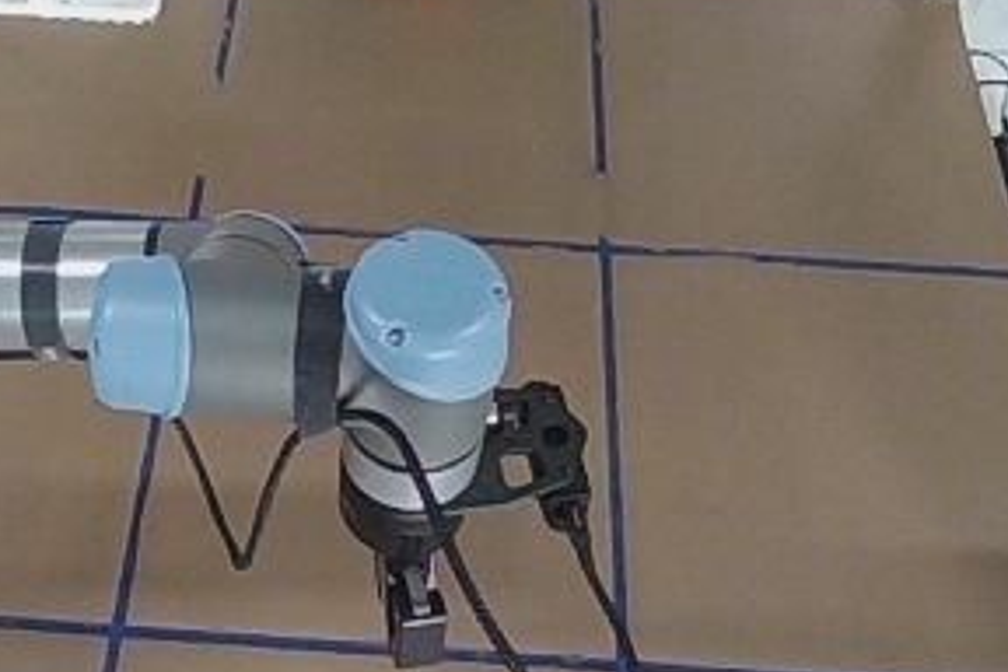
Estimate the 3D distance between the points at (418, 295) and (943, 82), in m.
1.002
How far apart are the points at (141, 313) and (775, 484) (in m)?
0.696
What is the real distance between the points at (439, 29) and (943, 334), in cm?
59.3
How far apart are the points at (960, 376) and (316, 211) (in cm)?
60.8
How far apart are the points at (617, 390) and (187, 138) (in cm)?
50.0
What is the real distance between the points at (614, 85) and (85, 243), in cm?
78.1
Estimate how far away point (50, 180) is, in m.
1.286
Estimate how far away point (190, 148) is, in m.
1.310
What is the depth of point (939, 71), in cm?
137.1
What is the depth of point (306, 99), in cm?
134.8
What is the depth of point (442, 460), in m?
0.640
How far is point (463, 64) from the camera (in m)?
1.376
